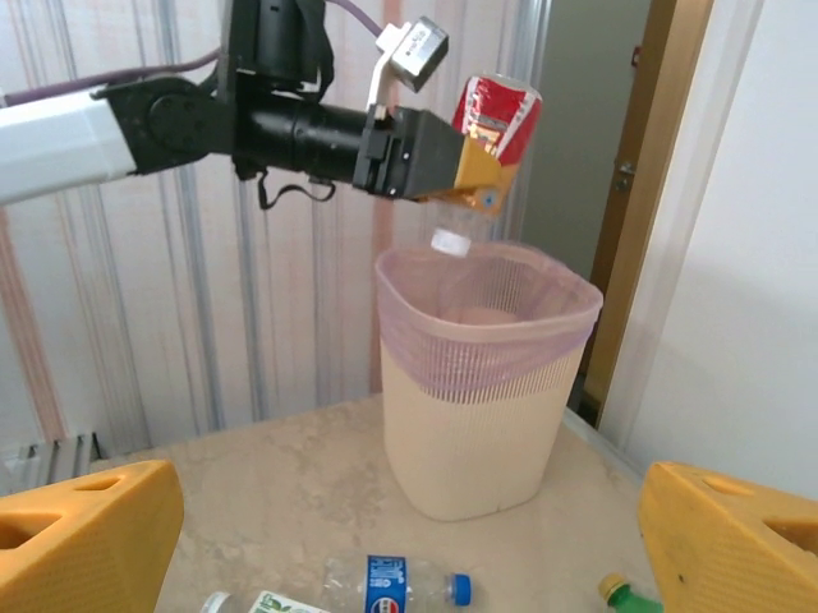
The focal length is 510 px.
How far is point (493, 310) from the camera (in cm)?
76.9
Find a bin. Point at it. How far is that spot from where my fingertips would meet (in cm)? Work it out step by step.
Where the fingertips would meet: pixel (409, 484), depth ≈ 9.4 cm
Bin: pixel (486, 383), depth ≈ 54.8 cm
Ahead = object depth - fingertip depth = 54.8 - 9.4 = 45.4 cm
Right of the fingertips ≈ 8.7 cm
Down from the fingertips ≈ 5.4 cm
Total distance = √(ahead² + right² + down²) = √(45.4² + 8.7² + 5.4²) = 46.5 cm
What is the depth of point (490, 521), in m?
0.658
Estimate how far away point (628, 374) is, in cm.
85.1
